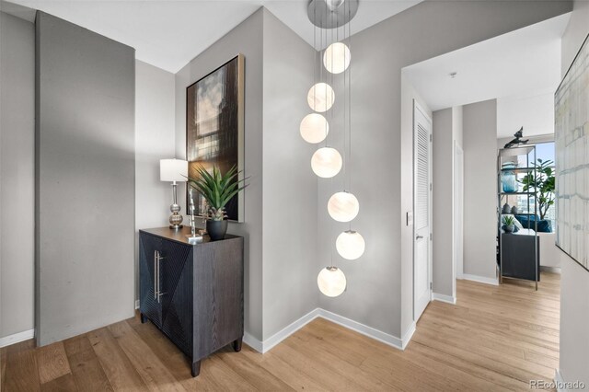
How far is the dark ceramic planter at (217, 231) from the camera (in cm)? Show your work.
Edges: (206, 229), (227, 229)
True size ≈ 16.0 cm
Size in pixels = 227 - 206 = 21 px
Focal length ≈ 250 px
Distance = focal length * true size / size in pixels = 250 * 16.0 / 21 = 190.5 cm
